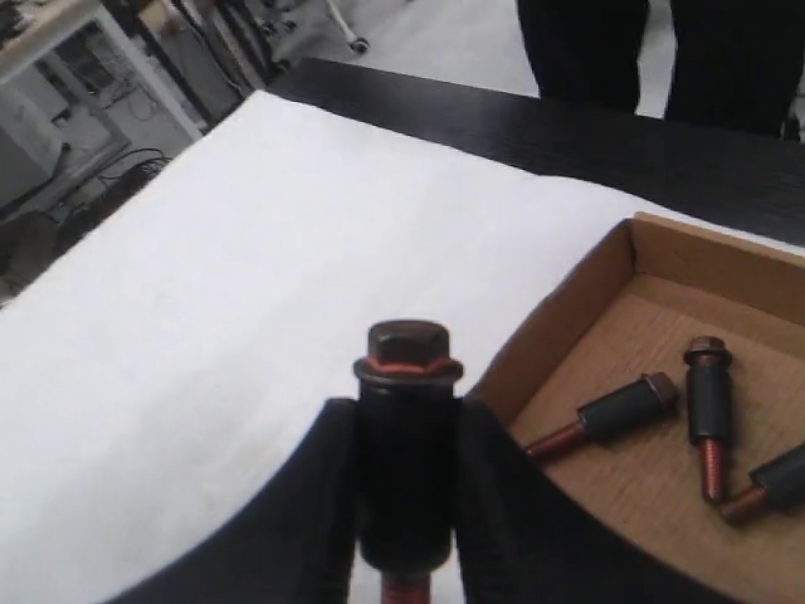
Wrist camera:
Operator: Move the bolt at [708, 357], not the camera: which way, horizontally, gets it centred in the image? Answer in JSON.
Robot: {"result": "left"}
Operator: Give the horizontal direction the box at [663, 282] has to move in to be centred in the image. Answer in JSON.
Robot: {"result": "left"}
